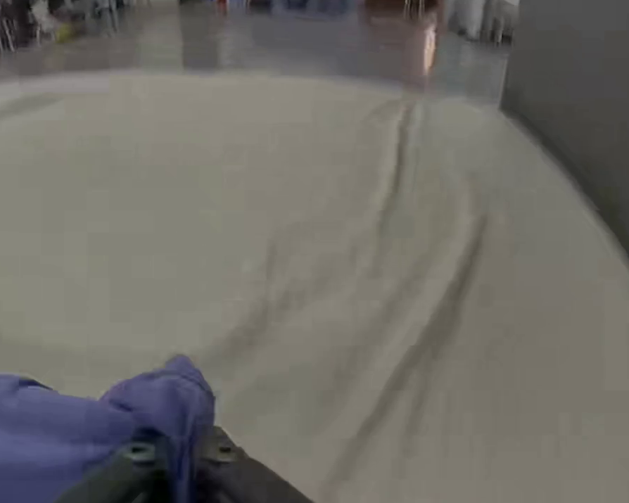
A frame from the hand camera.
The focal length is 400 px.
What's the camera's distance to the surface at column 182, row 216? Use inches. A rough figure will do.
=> 20in
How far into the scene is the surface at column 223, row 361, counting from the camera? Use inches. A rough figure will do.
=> 14in
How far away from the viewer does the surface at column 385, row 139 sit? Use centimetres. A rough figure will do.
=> 77cm
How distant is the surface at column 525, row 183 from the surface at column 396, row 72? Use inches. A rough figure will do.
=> 114in
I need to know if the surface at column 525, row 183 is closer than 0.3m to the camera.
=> No
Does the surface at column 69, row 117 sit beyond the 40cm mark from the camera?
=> Yes
